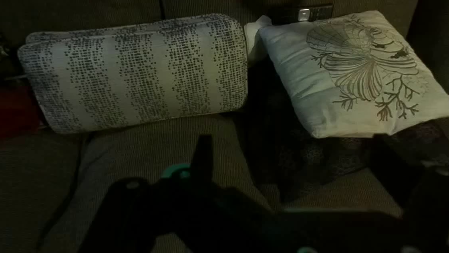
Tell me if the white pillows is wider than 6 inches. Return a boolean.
True
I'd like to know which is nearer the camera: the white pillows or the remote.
The white pillows.
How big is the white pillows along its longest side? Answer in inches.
22.4 inches.
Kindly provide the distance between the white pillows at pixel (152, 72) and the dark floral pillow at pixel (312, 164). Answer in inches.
18.9 inches.
